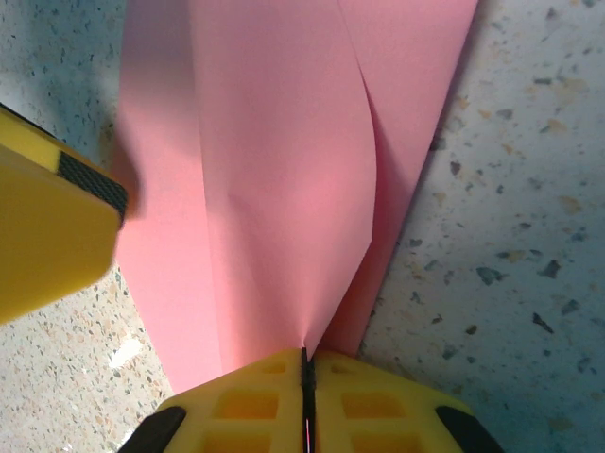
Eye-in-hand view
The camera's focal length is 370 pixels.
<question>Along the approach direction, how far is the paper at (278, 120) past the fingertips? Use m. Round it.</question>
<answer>0.02 m from the fingertips.</answer>
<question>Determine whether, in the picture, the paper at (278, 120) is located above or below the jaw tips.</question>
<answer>The paper at (278, 120) appears above the jaw tips in the picture.</answer>
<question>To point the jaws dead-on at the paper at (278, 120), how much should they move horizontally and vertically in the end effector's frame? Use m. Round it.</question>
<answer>Shift 0.01 m left and 0.06 m up.</answer>
